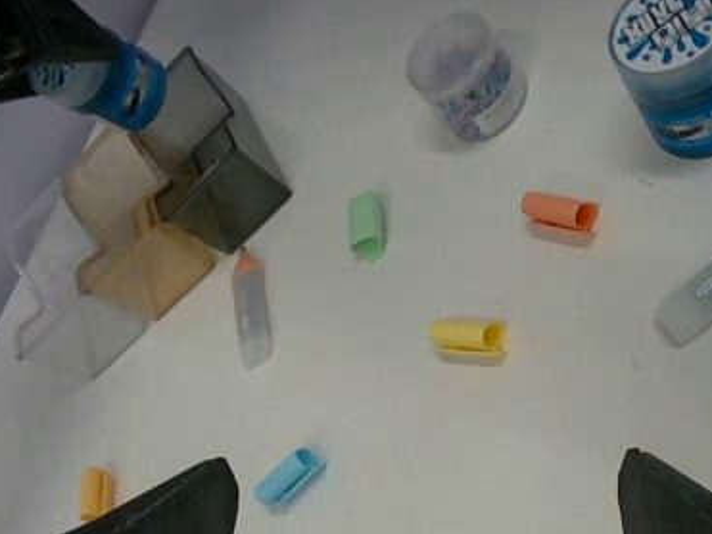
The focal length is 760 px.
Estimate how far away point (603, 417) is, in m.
0.38
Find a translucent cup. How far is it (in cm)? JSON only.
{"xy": [469, 75], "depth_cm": 44.4}
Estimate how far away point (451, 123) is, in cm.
48.8
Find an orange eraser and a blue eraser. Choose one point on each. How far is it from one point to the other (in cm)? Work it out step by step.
Orange eraser: pixel (559, 212), depth ~ 41.5 cm
Blue eraser: pixel (290, 475), depth ~ 45.6 cm
Difference across the image ~ 21.6 cm
Depth difference = 45.6 - 41.5 = 4.1 cm
Distance = sqrt(difference across the image**2 + depth difference**2) = sqrt(21.6**2 + 4.1**2) = 22.0 cm
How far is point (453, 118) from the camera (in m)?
0.48
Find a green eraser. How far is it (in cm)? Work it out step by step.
Location: (367, 223)
Edge pixels: (367, 193), (367, 258)
Apparent span = 258 - 193 = 65 px
True span ~ 4.4 cm
Depth = focal length * true span / apparent span = 760 * 4.4 / 65 = 51.4 cm
